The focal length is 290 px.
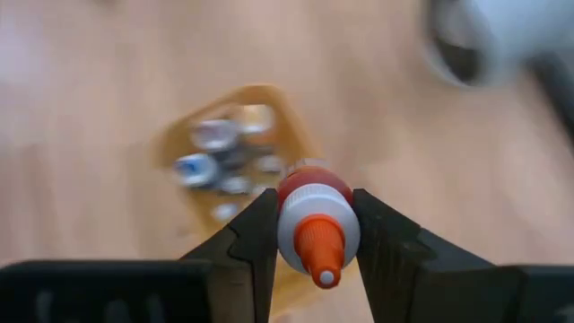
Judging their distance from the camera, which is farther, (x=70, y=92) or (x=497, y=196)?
(x=70, y=92)

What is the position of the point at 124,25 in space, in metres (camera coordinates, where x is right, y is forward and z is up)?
(-0.218, 0.391, 0.182)

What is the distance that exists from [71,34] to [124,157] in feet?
0.630

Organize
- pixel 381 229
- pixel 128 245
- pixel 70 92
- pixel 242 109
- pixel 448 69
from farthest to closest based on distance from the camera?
1. pixel 70 92
2. pixel 128 245
3. pixel 448 69
4. pixel 242 109
5. pixel 381 229

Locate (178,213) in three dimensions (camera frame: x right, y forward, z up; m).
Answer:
(-0.125, 0.342, -0.062)

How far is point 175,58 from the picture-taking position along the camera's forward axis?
380 mm

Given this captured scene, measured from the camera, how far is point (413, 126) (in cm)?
35.6

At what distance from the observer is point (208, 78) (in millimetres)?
374

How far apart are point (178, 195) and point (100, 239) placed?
0.102 meters

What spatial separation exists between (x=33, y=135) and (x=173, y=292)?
17.72 inches

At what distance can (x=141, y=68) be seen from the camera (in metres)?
0.378

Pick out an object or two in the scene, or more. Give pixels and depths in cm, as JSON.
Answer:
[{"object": "white collar", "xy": [291, 218], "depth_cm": 9.2}]

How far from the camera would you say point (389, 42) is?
1.237 feet

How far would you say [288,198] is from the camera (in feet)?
0.319

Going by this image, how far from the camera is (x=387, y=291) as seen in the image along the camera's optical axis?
0.075 m

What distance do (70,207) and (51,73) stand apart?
18.1 centimetres

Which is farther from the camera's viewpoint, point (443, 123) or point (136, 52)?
point (136, 52)

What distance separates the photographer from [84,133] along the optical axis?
14.31 inches
